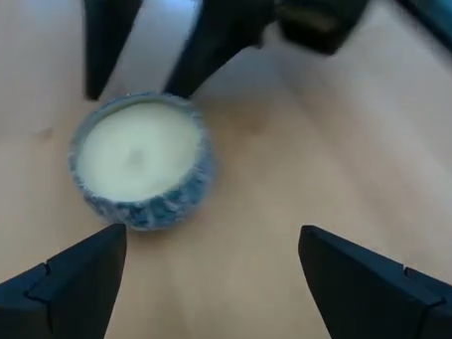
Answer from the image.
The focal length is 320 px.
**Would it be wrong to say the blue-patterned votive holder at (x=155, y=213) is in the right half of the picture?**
yes

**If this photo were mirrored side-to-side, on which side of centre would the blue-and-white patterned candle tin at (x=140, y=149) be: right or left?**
right

